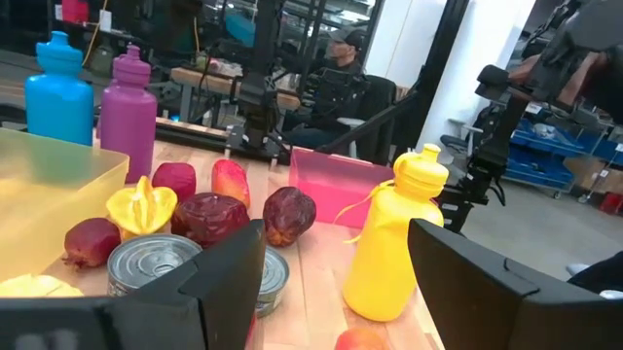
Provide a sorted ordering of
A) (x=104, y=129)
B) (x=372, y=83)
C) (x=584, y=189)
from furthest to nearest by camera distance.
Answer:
(x=584, y=189) → (x=372, y=83) → (x=104, y=129)

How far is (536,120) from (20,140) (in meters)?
5.827

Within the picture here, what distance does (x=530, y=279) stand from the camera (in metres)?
0.064

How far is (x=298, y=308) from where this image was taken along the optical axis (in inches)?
13.05

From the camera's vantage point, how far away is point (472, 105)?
3987mm

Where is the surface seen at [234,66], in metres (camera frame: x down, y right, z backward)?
(-0.697, -0.497, -1.964)

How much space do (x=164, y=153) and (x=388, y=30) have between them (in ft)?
13.848

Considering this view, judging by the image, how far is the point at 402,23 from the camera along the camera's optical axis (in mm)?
4109

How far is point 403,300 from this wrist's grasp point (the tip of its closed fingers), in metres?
0.265

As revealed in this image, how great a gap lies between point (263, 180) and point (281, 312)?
0.343 meters

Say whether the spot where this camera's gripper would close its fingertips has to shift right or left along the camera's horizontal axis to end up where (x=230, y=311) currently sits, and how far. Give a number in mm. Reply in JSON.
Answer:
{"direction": "left", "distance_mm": 29}

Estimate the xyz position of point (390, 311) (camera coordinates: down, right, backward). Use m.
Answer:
(0.142, 0.082, -0.333)

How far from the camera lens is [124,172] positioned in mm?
394

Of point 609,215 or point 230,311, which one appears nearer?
point 230,311

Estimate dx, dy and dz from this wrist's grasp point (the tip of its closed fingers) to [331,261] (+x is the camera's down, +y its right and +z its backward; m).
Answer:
(0.094, 0.014, -0.320)

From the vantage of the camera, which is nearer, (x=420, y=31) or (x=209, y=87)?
(x=209, y=87)

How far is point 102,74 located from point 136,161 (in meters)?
4.658

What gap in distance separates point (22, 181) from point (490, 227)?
344.9cm

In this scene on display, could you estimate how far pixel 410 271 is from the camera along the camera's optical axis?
318 millimetres

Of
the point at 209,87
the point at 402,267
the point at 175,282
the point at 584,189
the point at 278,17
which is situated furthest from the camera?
the point at 584,189

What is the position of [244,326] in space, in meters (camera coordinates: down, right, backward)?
(0.039, -0.018, -0.082)

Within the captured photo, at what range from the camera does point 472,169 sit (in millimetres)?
845

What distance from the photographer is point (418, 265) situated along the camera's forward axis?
0.324ft

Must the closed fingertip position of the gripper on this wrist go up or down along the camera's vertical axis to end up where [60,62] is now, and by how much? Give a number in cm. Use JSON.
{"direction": "up", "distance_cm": 16.7}

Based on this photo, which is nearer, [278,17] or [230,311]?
[230,311]

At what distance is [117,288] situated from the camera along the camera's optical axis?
268 mm

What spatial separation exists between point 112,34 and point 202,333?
14.953 feet
